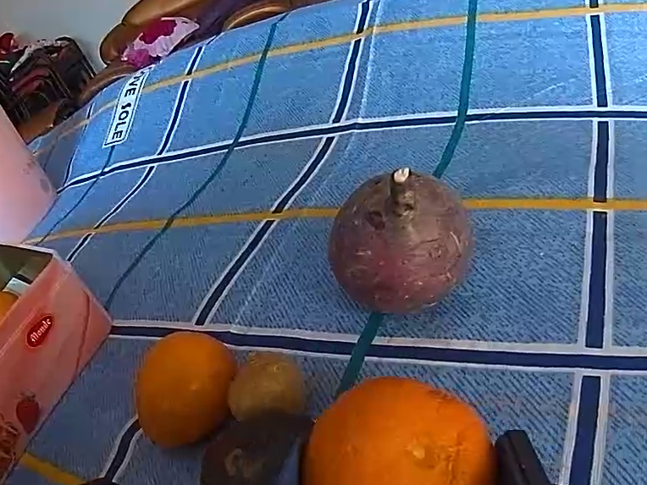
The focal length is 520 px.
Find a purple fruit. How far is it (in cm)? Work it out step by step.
Location: (401, 239)
Edge pixels: (353, 299), (450, 187)
Span in pixels = sqrt((450 - 353)^2 + (299 - 187)^2) = 148 px
Real span: about 4.9 cm
Distance from the camera = focal length * real span / span in pixels = 520 * 4.9 / 148 = 17.2 cm
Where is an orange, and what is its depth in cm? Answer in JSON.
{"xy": [397, 468], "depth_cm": 10.3}
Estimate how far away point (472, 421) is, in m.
0.113
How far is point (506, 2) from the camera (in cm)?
28.2
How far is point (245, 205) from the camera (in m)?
0.274
